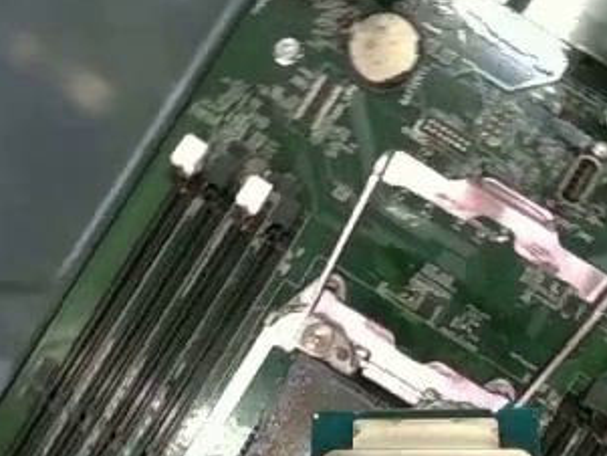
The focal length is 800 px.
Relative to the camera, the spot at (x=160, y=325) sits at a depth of 23 centimetres.
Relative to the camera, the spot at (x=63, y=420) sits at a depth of 23 centimetres.
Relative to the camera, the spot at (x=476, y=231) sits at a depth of 22 centimetres.
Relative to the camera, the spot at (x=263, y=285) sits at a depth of 23 centimetres.
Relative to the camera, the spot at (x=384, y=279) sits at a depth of 22 centimetres.
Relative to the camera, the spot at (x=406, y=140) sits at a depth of 23 centimetres.
